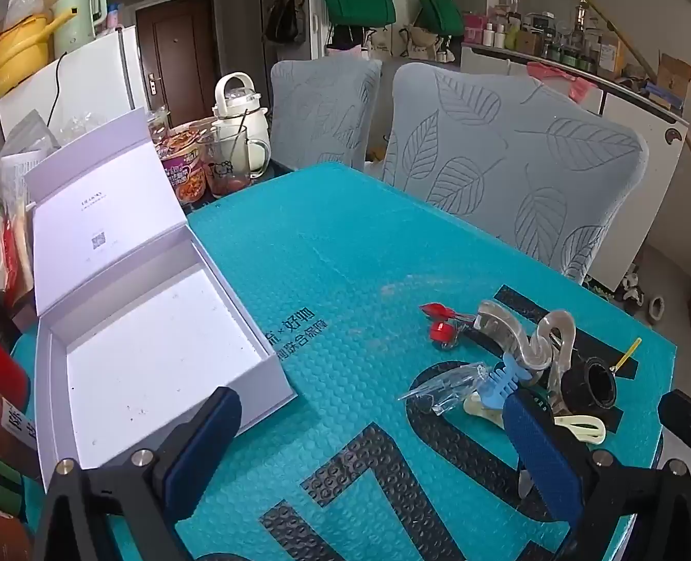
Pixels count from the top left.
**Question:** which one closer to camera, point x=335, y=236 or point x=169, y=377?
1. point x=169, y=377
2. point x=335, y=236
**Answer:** 1. point x=169, y=377

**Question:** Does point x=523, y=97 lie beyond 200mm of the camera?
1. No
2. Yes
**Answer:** 2. Yes

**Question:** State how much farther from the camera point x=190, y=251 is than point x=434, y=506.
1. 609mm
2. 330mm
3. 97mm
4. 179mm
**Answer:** 4. 179mm

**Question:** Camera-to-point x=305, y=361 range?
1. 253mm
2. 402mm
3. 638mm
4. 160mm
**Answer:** 1. 253mm

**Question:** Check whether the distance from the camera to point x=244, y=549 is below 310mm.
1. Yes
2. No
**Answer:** 1. Yes

